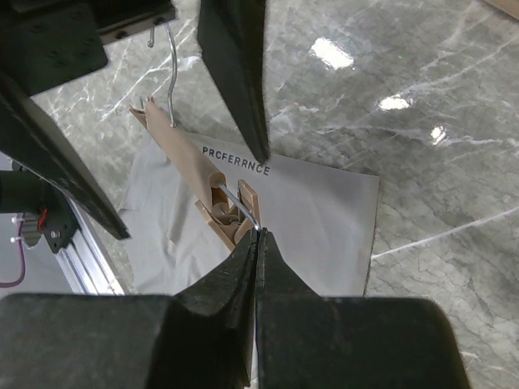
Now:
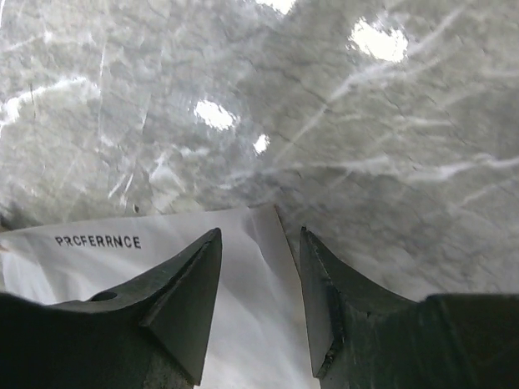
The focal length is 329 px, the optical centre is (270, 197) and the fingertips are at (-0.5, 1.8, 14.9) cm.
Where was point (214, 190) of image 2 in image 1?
[312, 133]
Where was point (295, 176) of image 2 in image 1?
[365, 132]
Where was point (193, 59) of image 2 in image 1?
[326, 59]
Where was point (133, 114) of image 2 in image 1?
[275, 81]
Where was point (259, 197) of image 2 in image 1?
[340, 141]
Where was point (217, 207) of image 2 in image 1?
[311, 144]
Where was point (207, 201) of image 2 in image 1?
[305, 139]
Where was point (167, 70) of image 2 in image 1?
[308, 61]
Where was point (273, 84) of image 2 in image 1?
[369, 81]
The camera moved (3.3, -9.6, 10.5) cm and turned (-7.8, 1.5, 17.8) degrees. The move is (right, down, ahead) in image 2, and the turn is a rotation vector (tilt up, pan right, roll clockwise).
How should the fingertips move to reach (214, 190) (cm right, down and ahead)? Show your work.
Same point in image 1: (312, 133)
Lens distortion: small
With the camera's turn undone = (312, 133) rotated by (7.8, -1.5, -17.8) degrees = (275, 77)
Disparity in y = 77 − 190 = -113 px
Pixels from centre = 77 − 197 = -120 px
Depth = (focal length × move down − pixels from centre × move ahead) ÷ disparity = (329 × (-9.6) − (-120) × 10.5) ÷ (-113) = (-3158.4 − (-1260)) ÷ (-113) = -1898.4 ÷ (-113) = 16.8 cm
Right of the camera = (x − centre x) × depth ÷ focal length = (214 − 270) × 16.8 ÷ 329 = -2.9 cm
Down from the camera = (y − centre y) × depth ÷ focal length = (190 − 197) × 16.8 ÷ 329 = -0.4 cm
From the fingertips = (right, down, depth) − fingertips = (-2.9, -0.4, 16.8) − (-0.5, 1.8, 14.9) = (-2.4, -2.2, 1.9) cm
Between the fingers? no
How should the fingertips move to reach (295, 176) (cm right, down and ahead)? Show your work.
Same point in image 1: (365, 132)
Lens distortion: small
With the camera's turn undone = (365, 132) rotated by (7.8, -1.5, -17.8) degrees = (327, 59)
Disparity in y = 59 − 176 = -117 px
Pixels from centre = 59 − 197 = -138 px
Depth = (focal length × move down − pixels from centre × move ahead) ÷ disparity = (329 × (-9.6) − (-138) × 10.5) ÷ (-117) = (-3158.4 − (-1449)) ÷ (-117) = -1709.4 ÷ (-117) = 14.6 cm
Right of the camera = (x − centre x) × depth ÷ focal length = (295 − 270) × 14.6 ÷ 329 = 1.1 cm
Down from the camera = (y − centre y) × depth ÷ focal length = (176 − 197) × 14.6 ÷ 329 = -0.9 cm
From the fingertips = (right, down, depth) − fingertips = (1.1, -0.9, 14.6) − (-0.5, 1.8, 14.9) = (1.6, -2.7, -0.3) cm
Between the fingers? no
